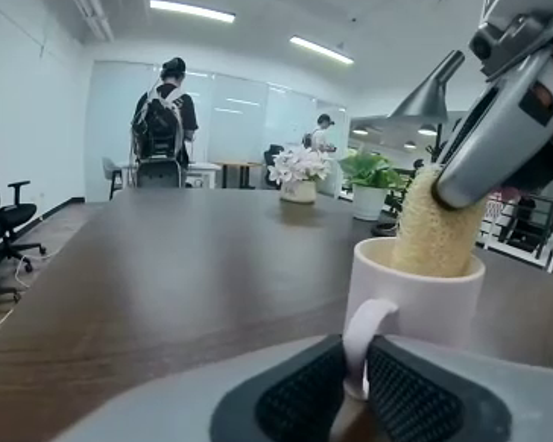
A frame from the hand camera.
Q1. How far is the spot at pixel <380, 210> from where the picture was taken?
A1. The depth is 608 millimeters.

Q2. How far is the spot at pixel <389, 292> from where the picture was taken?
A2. The depth is 105 millimeters.

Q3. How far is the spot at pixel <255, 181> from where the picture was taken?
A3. The depth is 4264 millimeters.

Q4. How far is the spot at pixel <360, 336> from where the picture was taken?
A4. The depth is 96 millimeters.

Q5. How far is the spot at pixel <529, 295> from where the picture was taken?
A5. The depth is 197 millimeters.

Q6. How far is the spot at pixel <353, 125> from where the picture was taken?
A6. The depth is 4667 millimeters.

